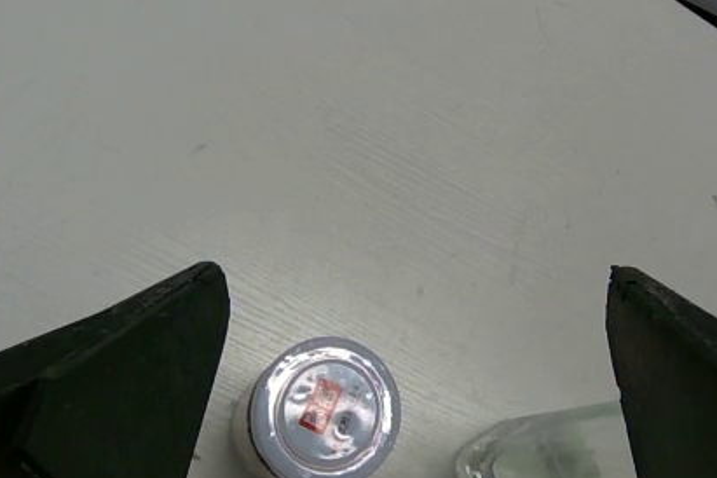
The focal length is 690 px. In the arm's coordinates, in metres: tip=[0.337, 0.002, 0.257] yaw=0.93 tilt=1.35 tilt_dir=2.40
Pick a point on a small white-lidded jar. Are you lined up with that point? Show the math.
Small white-lidded jar: pixel (318, 421)
Going straight down, the gripper lands at: (280, 389)
Gap right in the picture ≈ 0.016 m
Gap up in the picture ≈ -0.012 m
Picture right, in the arm's axes = (cos(yaw), sin(yaw)) = (cos(0.93), sin(0.93)) = (0.598, 0.802)
Picture up, in the arm's axes = (-sin(yaw), cos(yaw)) = (-0.802, 0.598)
Move = gap right × picture right + gap up × picture up = 0.016 × (0.598, 0.802) + (-0.012) × (-0.802, 0.598) = (0.019, 0.006) m
Goal = tip + move = (0.337, 0.002) + (0.019, 0.006) = (0.356, 0.008) m
Length of the move = √(0.019² + 0.006²) = 0.01992 m
Lined up (within 0.02 m)? 0.01992 < 0.02, so yes
